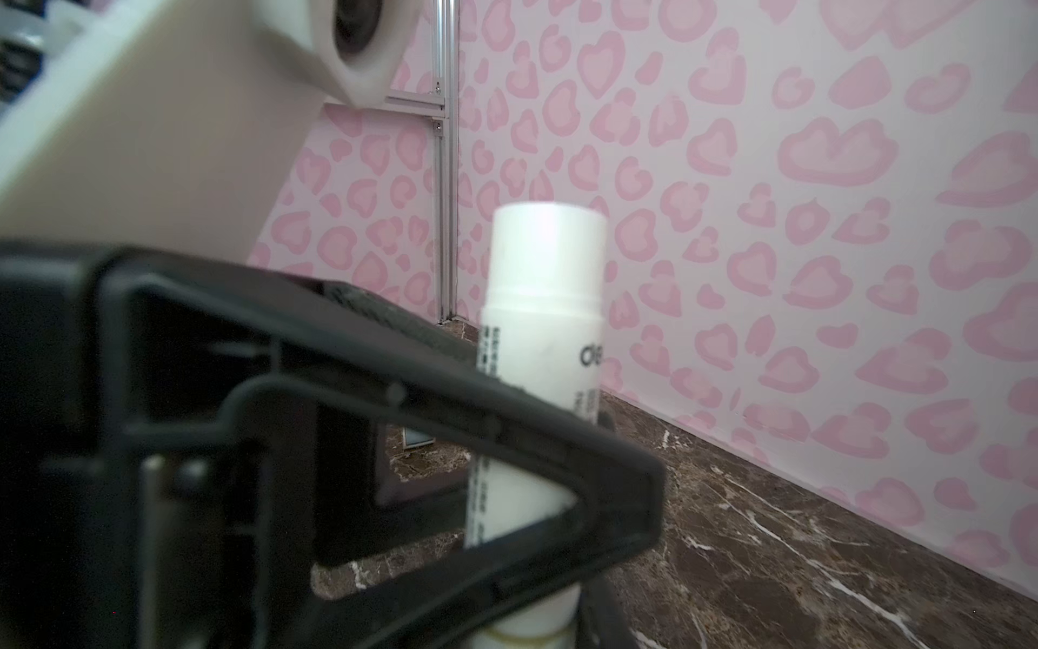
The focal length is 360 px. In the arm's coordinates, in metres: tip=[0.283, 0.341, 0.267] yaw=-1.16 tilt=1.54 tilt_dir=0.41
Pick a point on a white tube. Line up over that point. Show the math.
White tube: pixel (542, 312)
Where the gripper would land: (512, 533)
Gap right in the image: about 0.002 m
Gap up in the image: about -0.002 m
Image right, in the arm's axes = (cos(yaw), sin(yaw)) = (cos(-1.16), sin(-1.16)) = (0.399, -0.917)
Image up, in the arm's axes = (-sin(yaw), cos(yaw)) = (0.917, 0.399)
Move = gap right * image right + gap up * image up = 0.002 * (0.399, -0.917) + (-0.002) * (0.917, 0.399) = (-0.001, -0.003) m
Goal = tip + move = (0.283, 0.341) + (-0.001, -0.003) = (0.282, 0.338) m
Length of the move = sqrt((-0.001)^2 + (-0.003)^2) = 0.003 m
Lined up before moving (within 0.02 m)? 0.003 < 0.02, so yes
